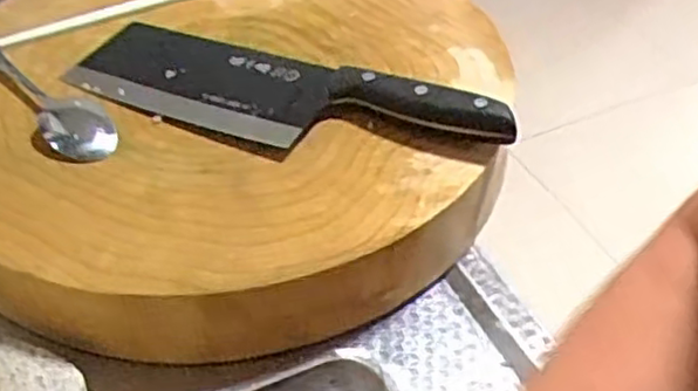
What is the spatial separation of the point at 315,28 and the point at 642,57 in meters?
1.693

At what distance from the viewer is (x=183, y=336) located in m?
0.428

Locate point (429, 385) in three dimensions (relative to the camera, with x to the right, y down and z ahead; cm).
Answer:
(4.4, 10.3, 44.2)

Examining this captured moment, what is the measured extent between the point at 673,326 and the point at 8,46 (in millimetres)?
441

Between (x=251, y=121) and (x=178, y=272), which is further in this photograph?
(x=251, y=121)

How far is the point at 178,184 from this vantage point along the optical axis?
1.515 ft

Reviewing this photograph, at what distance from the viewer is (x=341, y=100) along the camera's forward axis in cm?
50.5

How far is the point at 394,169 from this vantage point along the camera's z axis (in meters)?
0.477

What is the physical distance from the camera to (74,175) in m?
0.467

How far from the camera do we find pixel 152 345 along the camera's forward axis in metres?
0.433

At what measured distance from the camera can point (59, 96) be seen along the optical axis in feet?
1.650

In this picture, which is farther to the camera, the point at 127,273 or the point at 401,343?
the point at 401,343

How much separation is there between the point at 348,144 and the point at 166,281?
0.471 feet

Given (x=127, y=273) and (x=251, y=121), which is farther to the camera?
(x=251, y=121)

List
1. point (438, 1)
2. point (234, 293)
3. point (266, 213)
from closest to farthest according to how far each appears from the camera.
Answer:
point (234, 293)
point (266, 213)
point (438, 1)

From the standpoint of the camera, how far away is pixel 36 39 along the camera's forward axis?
0.537 metres

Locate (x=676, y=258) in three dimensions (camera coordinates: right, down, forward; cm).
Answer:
(13.0, 2.5, 32.1)

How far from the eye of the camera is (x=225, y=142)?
19.27 inches

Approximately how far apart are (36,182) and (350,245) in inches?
7.22

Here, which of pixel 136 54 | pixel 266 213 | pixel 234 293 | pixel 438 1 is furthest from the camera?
pixel 438 1

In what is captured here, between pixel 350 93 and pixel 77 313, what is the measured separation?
206 mm

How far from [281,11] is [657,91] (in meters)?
1.637

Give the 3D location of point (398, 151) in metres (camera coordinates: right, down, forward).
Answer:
(0.030, -0.026, 0.487)
